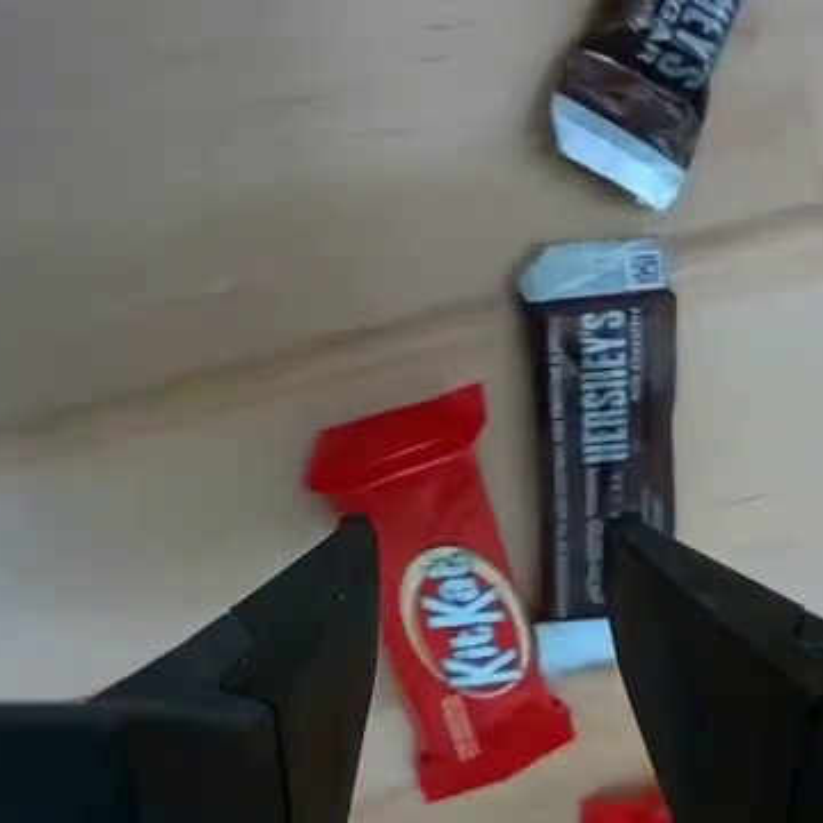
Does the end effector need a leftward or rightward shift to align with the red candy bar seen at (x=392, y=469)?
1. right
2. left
2. left

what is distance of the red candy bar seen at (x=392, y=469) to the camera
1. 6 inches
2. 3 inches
1. 6 inches

